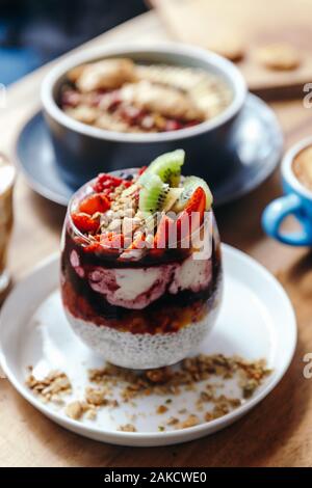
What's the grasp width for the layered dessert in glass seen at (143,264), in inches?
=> Looks like 3.5 in.
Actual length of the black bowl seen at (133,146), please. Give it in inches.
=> It's about 5.5 in long.
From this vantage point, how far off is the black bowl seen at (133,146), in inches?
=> About 31.7 in.
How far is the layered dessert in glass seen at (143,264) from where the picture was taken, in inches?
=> The camera is 24.7 in from the layered dessert in glass seen at (143,264).
